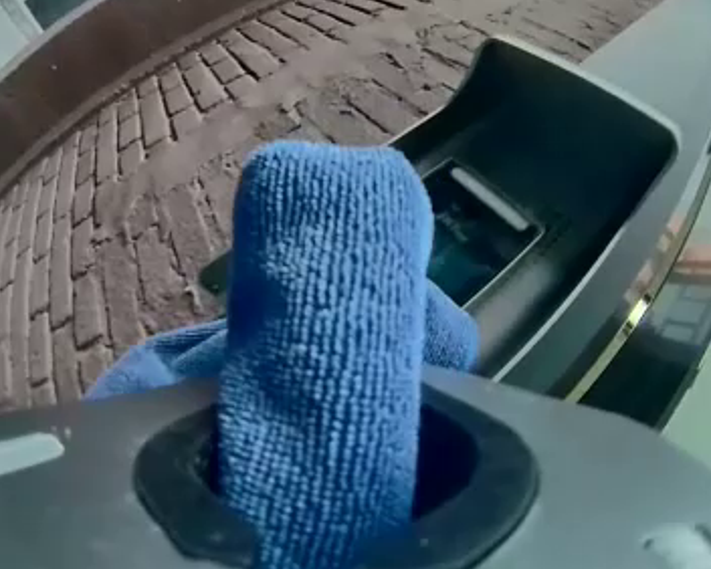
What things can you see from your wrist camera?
Blue cloth, dark open container, brick paving, gripper
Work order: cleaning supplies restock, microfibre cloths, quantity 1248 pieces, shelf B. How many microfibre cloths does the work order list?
The work order lists 1248 pieces.
How far is the spot at column 273, row 222 from the blue terry cloth at column 316, row 305 in inches?
roughly 0.8 inches
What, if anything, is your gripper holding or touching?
A blue ribbed cloth
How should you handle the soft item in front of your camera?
Keep a steady grip on the fabric and move slowly so it doesn't snag on nearby edges.
